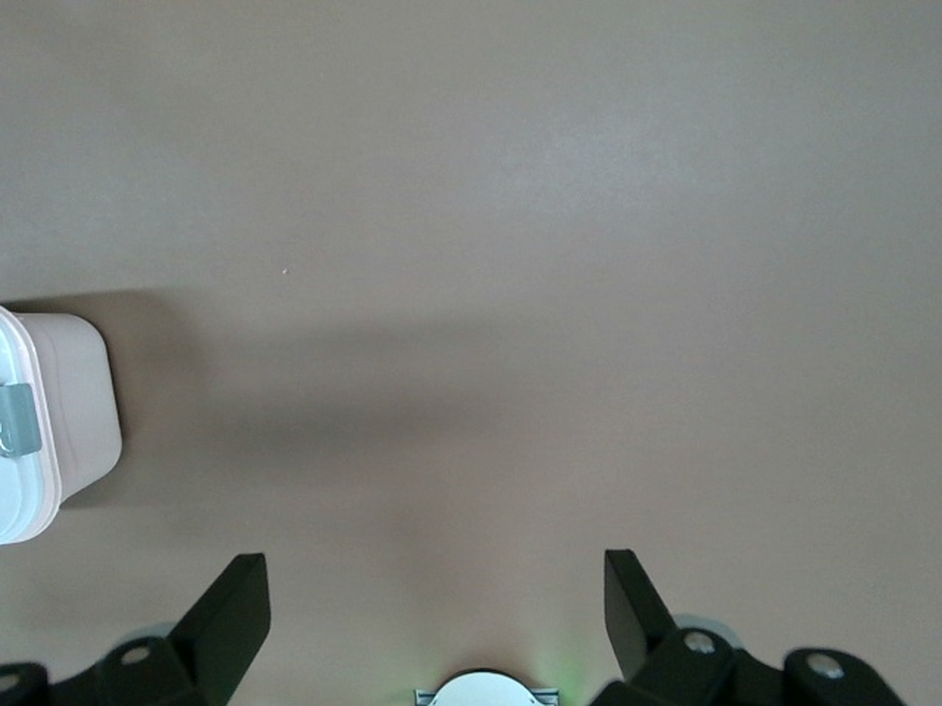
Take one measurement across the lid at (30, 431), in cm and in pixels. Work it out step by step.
Physical size ≈ 18.6 cm
Opposite edges: (30, 340), (30, 537)
Size in the image = 537 - 340 = 197 px
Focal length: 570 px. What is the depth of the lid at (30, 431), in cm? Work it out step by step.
Depth = focal length · physical size / size in the image = 570 · 18.6 / 197 = 53.8 cm
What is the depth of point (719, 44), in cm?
55.7
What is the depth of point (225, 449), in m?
0.681
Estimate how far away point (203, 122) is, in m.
0.602
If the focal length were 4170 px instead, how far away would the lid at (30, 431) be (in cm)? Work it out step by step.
Depth = focal length · physical size / size in the image = 4170 · 18.6 / 197 = 393.7 cm
